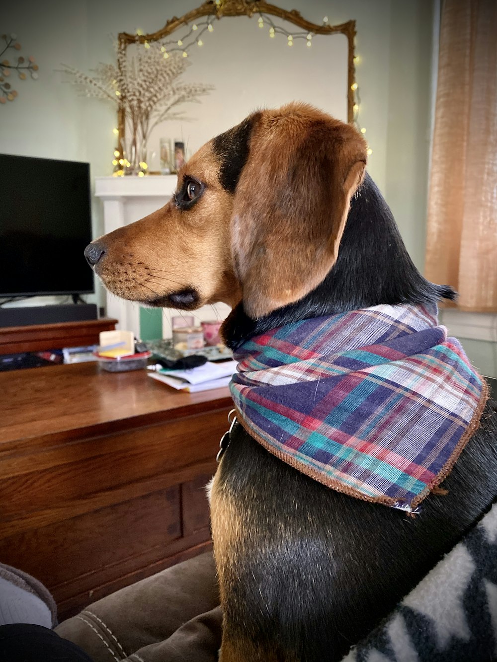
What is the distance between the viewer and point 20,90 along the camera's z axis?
9.13ft

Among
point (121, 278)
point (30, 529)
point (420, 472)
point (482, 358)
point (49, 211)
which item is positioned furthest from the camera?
point (49, 211)

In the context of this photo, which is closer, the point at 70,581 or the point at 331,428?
the point at 331,428

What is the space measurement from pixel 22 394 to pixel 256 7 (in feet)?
8.65

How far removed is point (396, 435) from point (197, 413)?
94 centimetres

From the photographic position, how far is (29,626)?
18.8 inches

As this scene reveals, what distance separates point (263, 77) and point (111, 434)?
2.50 metres

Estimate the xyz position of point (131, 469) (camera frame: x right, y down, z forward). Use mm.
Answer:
(-342, 405, 1327)

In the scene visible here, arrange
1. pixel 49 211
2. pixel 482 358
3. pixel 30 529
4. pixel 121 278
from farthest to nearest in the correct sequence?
pixel 49 211 > pixel 482 358 > pixel 30 529 > pixel 121 278

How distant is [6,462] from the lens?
3.70 ft

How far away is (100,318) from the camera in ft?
9.48

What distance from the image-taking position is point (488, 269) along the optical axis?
193cm

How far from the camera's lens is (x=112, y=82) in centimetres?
288

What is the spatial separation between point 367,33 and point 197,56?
1.04 meters

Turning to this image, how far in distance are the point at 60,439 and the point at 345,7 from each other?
2883mm

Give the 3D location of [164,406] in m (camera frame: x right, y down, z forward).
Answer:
(-0.26, 0.23, 1.39)

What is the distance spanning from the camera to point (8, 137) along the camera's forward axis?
2789 millimetres

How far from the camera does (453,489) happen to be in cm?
59

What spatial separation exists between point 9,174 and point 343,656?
110 inches

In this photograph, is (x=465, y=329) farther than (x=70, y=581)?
Yes

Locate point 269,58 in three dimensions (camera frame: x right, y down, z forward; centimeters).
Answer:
(13, -170, 283)

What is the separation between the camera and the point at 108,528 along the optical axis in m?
1.33
